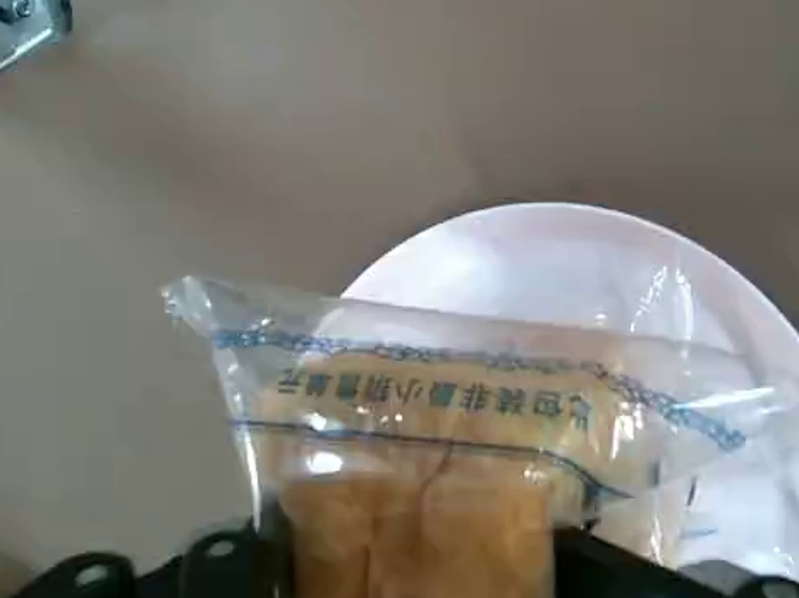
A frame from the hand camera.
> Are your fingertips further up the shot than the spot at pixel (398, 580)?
Yes.
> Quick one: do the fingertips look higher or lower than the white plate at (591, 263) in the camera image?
Lower.
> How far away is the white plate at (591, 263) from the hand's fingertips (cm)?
8.7 centimeters.
